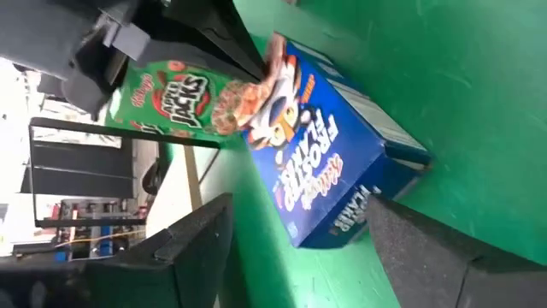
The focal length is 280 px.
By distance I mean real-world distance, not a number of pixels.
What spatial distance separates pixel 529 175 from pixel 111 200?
229.85 inches

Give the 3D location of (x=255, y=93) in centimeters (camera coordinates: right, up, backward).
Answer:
(-1.5, 4.6, -20.2)

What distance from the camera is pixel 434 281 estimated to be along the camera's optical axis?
0.223 feet

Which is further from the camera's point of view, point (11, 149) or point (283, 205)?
point (11, 149)

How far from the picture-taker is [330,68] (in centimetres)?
17.4

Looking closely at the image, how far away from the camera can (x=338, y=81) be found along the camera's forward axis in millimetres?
157

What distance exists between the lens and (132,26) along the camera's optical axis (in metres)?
0.157

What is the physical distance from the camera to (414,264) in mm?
76

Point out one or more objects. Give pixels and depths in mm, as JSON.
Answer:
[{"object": "green box", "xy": [180, 93], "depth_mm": 216}]

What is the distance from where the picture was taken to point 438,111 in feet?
0.424

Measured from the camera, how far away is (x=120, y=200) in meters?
5.046

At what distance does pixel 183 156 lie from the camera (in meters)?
0.307

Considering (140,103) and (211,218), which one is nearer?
(211,218)

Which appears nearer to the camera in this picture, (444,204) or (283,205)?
(444,204)

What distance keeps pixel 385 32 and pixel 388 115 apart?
49 millimetres

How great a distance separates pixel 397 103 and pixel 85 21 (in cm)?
14.5

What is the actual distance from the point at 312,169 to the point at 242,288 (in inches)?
6.85

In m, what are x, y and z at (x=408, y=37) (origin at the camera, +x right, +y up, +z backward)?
(0.070, 0.063, -0.146)
